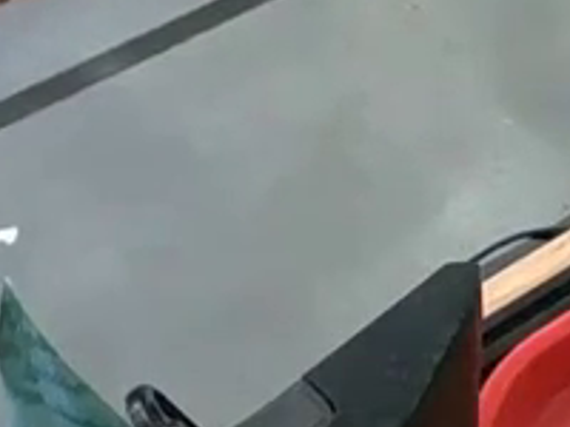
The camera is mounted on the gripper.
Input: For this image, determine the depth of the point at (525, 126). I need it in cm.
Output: 153.5cm
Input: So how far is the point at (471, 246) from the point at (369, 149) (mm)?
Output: 274mm
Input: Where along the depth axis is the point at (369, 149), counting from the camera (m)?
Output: 1.607m
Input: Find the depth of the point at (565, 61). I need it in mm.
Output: 1589mm
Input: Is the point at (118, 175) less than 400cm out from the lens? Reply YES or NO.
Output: YES
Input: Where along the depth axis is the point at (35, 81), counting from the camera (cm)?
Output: 193.6cm
